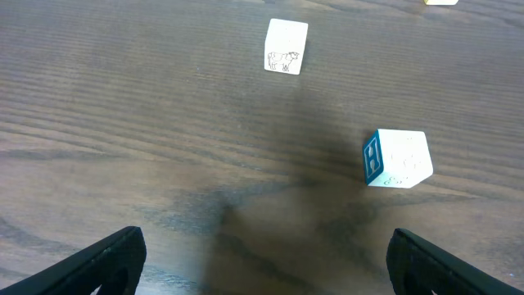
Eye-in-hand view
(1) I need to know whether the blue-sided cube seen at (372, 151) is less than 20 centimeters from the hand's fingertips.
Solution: yes
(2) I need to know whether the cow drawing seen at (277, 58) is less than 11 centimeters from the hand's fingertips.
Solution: no
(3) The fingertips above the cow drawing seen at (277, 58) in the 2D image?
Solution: no
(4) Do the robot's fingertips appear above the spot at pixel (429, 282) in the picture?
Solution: yes
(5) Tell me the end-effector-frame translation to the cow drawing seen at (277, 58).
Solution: right 1.1 centimeters, up 4.3 centimeters, forward 15.3 centimeters
